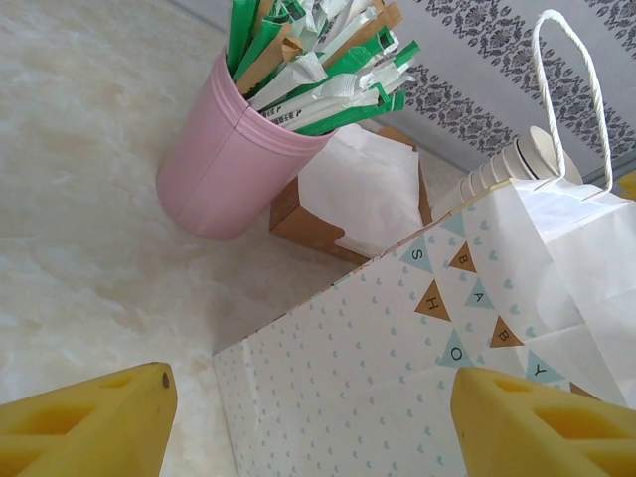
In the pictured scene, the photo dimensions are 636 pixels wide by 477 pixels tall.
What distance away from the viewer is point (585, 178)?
86.1cm

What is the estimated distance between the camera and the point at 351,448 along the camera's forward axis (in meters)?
0.203

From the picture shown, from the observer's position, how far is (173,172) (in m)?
0.340

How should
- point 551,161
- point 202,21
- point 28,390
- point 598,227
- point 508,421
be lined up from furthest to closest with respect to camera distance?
point 202,21, point 551,161, point 28,390, point 598,227, point 508,421

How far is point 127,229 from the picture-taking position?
13.17 inches

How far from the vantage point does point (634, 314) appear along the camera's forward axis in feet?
0.738

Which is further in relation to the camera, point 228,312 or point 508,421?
point 228,312

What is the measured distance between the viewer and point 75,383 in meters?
0.264

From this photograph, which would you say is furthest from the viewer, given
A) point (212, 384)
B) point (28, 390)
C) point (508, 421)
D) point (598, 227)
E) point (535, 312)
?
point (212, 384)

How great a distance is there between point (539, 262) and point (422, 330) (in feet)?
0.184

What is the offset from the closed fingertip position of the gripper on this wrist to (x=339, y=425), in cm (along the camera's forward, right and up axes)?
(11.6, 1.4, -6.5)

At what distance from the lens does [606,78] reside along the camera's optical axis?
655 millimetres

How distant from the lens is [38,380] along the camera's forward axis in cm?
25.3

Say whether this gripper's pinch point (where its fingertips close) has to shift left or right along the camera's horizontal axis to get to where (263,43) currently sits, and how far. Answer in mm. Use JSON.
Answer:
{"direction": "left", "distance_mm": 27}

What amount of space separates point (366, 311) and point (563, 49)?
651 mm

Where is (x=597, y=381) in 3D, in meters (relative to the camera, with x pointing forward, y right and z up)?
(0.123, 0.091, -0.044)

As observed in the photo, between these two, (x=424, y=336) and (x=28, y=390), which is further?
(x=28, y=390)

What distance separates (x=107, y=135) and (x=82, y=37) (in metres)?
0.125

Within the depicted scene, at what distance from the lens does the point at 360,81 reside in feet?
0.715

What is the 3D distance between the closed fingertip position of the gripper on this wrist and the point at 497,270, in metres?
0.087

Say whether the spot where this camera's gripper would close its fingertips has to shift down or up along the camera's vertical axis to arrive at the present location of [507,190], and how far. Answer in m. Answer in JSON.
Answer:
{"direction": "up", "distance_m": 0.053}

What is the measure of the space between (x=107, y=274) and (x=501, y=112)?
2.299ft

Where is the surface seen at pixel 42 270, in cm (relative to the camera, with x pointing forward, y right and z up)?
(28.3, -19.7, -2.1)

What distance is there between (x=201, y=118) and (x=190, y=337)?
17.5 cm

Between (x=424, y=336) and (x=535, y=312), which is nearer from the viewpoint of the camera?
(x=535, y=312)

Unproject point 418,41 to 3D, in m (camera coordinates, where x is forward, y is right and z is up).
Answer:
(0.593, 0.164, 0.307)

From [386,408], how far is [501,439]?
0.122 meters
